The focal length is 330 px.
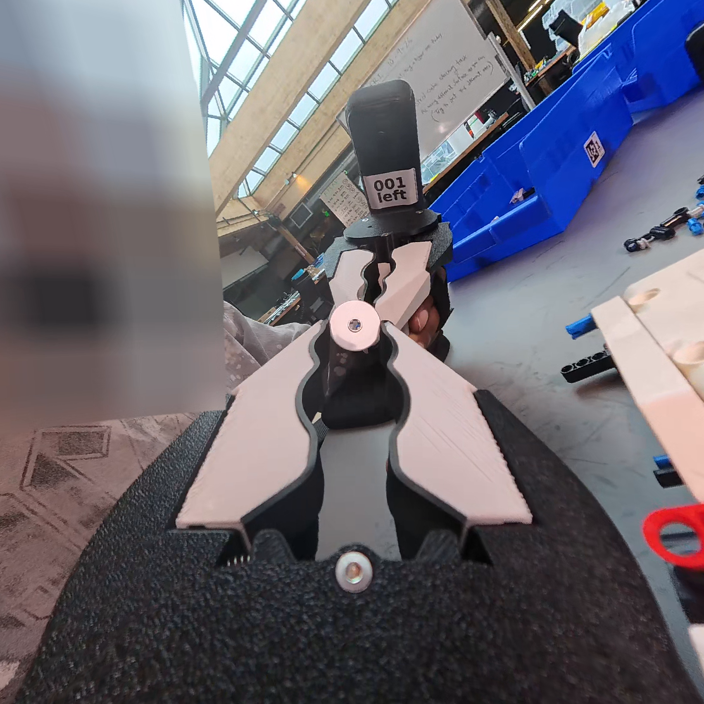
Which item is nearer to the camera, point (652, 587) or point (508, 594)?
point (508, 594)

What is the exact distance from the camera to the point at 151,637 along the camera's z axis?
44mm

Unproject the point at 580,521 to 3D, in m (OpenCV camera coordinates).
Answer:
(0.043, 0.032, 0.061)

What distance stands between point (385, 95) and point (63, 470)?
328 mm

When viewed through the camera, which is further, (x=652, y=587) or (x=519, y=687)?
(x=652, y=587)

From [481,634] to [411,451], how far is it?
3.5 centimetres

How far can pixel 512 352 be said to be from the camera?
0.259m

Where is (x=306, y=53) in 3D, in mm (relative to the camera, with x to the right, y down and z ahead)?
(-608, -4075, 4663)

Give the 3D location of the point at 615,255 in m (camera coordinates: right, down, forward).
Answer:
(0.207, -0.074, 0.257)

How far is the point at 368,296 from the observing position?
0.653 feet

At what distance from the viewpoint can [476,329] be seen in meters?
0.335

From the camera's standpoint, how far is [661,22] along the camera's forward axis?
37.4cm

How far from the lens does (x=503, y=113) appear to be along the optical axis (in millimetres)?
2561

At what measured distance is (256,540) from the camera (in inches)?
2.32

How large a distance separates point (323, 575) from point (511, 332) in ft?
0.907

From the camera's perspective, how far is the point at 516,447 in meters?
0.077

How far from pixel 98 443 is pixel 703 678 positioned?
331 millimetres

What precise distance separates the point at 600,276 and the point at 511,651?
11.16 inches

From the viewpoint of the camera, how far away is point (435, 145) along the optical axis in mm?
2229

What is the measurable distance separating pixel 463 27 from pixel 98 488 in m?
2.701

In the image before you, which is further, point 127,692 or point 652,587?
point 652,587
